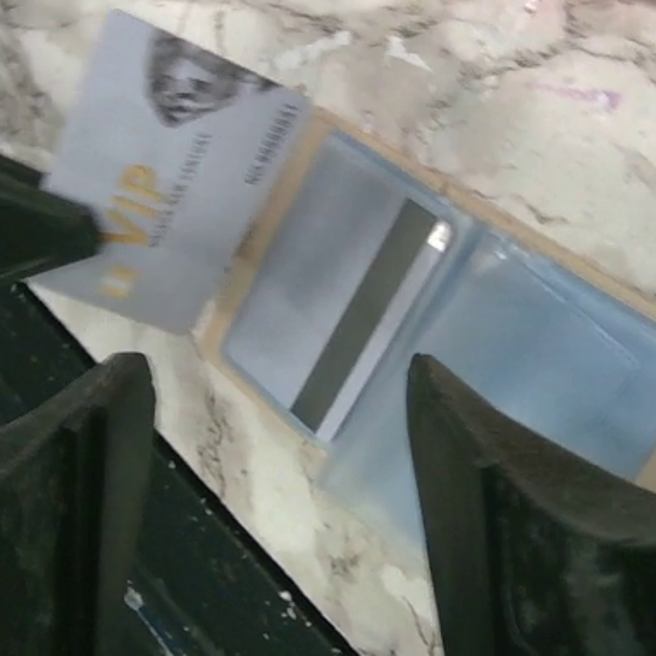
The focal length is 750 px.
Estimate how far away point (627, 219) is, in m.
0.205
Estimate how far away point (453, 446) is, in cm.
10.1
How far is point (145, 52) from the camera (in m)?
0.174
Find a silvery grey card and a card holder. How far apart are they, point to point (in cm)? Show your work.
Silvery grey card: pixel (179, 124), depth ≈ 18.4 cm
Card holder: pixel (393, 271), depth ≈ 24.0 cm
Gap in the image plane ≈ 6.9 cm
Depth gap = 24.0 - 18.4 = 5.6 cm
Distance = sqrt(gap in the image plane^2 + depth gap^2) = sqrt(6.9^2 + 5.6^2) = 8.9 cm
